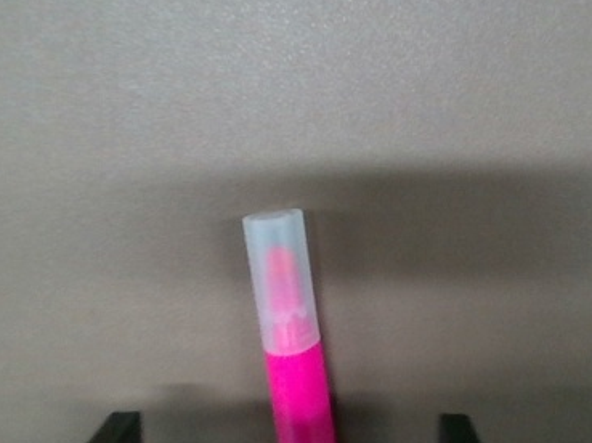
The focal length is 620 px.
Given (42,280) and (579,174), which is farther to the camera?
(42,280)

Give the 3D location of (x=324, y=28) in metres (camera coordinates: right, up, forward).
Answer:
(0.007, 0.048, 0.152)

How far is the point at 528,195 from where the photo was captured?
0.15 meters

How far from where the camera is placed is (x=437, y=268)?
0.527 feet

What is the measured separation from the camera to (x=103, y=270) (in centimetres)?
17.2

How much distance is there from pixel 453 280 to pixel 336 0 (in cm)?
7.7

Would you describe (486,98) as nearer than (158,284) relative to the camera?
Yes

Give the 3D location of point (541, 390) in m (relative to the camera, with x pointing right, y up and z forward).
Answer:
(0.066, -0.045, 0.163)

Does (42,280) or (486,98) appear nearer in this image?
(486,98)

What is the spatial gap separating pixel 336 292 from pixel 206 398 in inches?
1.89

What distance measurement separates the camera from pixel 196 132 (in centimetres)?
16.1

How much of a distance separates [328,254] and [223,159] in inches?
1.44

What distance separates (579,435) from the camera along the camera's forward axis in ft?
0.54

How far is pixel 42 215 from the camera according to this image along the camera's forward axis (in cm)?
17.1

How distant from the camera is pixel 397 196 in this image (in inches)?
6.22

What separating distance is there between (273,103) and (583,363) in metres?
0.11

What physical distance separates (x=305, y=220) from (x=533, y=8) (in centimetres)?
7.7

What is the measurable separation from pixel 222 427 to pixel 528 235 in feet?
0.32

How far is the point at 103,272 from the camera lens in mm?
172

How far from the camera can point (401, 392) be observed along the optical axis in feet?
0.55

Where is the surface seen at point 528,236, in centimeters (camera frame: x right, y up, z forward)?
(5.9, -0.4, 15.6)
